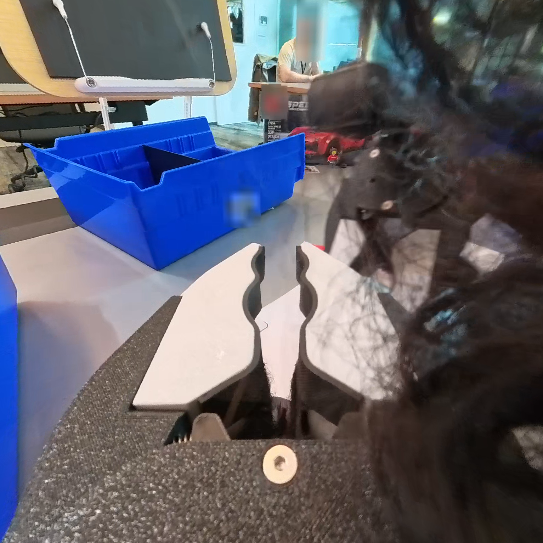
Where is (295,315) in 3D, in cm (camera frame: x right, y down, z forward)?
(2.3, 4.0, 26.0)

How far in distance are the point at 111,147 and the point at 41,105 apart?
1.485m

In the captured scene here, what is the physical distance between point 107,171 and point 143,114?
1.430m

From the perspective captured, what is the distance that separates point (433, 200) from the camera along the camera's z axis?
0.521ft

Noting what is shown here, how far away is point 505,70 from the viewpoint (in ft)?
0.162

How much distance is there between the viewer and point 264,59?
10.186 ft

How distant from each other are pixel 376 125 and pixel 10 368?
0.261 metres

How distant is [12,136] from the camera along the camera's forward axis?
6.356ft

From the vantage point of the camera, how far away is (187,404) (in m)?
0.065

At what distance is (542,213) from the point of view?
4.7 centimetres

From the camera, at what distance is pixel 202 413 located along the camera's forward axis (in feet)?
0.211

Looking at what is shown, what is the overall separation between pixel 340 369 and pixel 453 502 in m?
0.030

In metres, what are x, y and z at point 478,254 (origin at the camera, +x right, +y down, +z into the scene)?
(0.051, -0.004, 0.068)

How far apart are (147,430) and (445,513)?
5.5cm

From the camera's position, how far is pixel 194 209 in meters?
0.310

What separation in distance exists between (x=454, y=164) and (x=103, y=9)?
51.1 cm

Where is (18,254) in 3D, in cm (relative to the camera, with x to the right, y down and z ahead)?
(-28.5, -2.0, 33.5)

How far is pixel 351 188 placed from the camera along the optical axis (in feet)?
0.709
